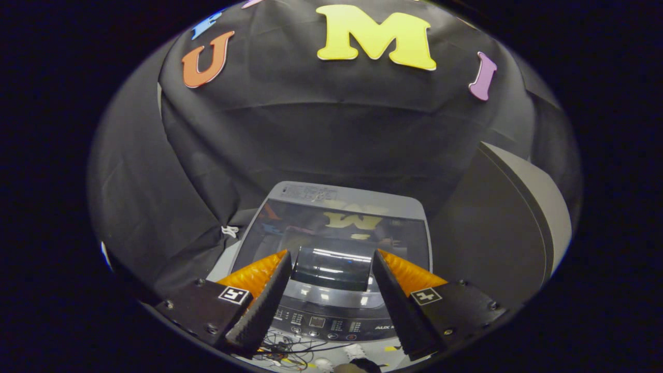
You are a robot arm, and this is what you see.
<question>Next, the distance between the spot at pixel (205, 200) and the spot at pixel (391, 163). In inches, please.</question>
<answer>41.6 inches</answer>
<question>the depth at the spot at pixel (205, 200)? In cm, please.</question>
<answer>79.4 centimetres</answer>
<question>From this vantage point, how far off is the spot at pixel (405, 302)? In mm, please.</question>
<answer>66 millimetres</answer>
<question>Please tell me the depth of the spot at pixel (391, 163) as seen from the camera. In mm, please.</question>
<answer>637 millimetres</answer>
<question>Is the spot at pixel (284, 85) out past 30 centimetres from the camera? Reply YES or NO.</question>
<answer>YES</answer>
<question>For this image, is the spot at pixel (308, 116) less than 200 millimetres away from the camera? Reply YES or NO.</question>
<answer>NO</answer>
